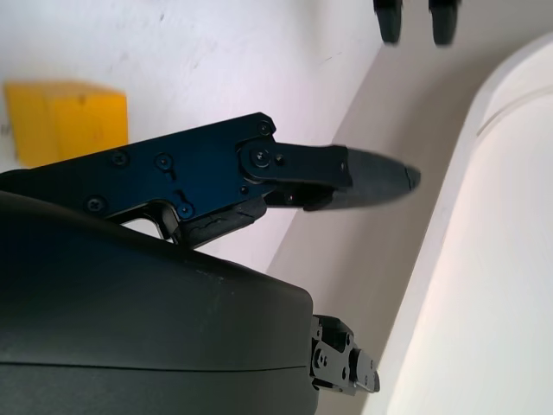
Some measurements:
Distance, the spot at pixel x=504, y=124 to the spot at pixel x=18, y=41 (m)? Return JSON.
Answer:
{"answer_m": 1.17}
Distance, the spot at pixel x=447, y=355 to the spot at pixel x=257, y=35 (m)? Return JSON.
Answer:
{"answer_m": 0.80}
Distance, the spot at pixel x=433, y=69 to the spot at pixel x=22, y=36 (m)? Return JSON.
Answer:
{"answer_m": 1.03}
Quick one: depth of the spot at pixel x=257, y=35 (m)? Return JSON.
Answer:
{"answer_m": 0.39}
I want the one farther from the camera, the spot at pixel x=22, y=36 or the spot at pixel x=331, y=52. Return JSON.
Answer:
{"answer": "spot at pixel x=331, y=52"}
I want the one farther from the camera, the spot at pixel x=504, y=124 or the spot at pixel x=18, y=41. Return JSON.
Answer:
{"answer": "spot at pixel x=504, y=124"}
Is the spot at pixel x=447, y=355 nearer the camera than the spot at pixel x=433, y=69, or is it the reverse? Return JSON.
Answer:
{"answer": "spot at pixel x=447, y=355"}
